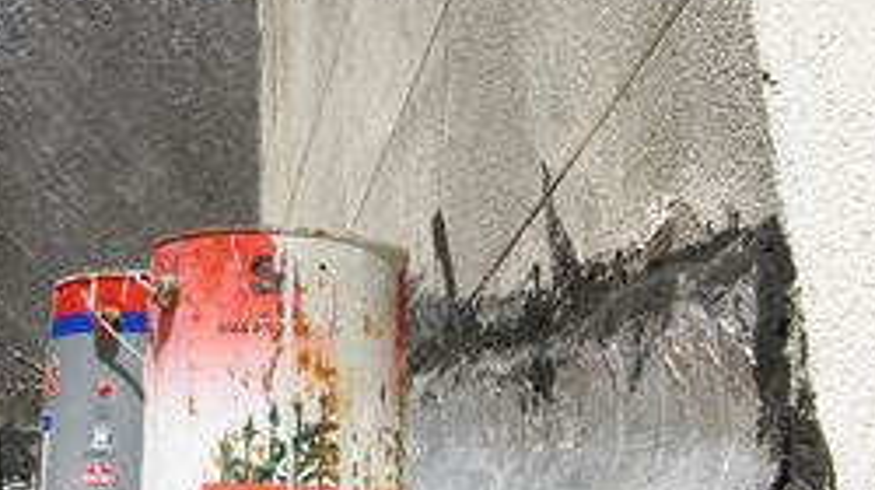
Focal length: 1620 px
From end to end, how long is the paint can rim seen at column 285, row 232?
Around 168 millimeters, longest side.

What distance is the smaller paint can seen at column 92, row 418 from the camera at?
It's roughly 1275 millimeters from the lens.

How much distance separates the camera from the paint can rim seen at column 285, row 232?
The camera is 1059 millimeters from the paint can rim seen at column 285, row 232.

